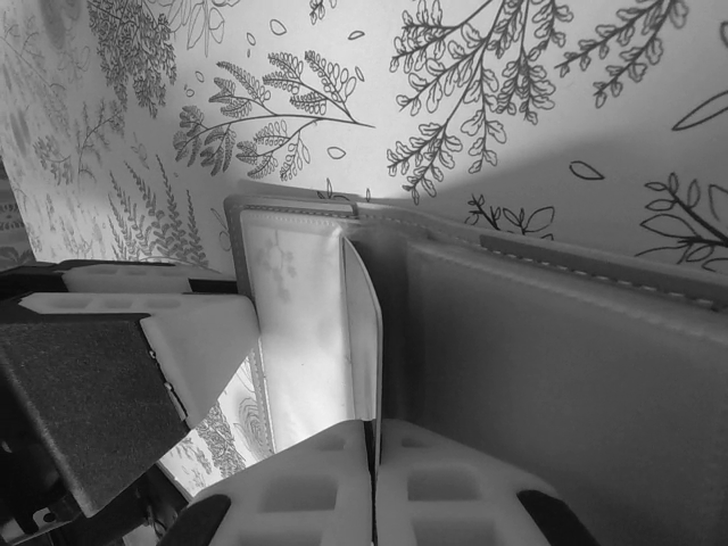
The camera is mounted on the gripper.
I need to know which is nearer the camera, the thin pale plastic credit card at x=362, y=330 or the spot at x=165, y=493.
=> the thin pale plastic credit card at x=362, y=330
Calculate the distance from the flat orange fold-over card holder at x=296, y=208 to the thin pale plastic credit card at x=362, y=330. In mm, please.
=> 42 mm
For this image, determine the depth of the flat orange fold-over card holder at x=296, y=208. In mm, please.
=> 127 mm
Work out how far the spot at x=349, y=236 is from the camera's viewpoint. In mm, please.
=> 108 mm
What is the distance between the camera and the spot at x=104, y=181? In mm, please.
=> 258 mm
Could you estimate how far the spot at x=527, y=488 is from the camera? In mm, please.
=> 63 mm
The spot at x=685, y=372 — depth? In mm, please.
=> 60 mm
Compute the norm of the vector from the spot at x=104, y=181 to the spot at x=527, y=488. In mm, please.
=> 276 mm
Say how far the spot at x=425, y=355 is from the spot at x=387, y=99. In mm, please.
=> 57 mm
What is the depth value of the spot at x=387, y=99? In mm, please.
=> 97 mm
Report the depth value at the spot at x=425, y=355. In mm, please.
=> 97 mm
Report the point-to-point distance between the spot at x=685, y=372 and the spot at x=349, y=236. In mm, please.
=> 71 mm
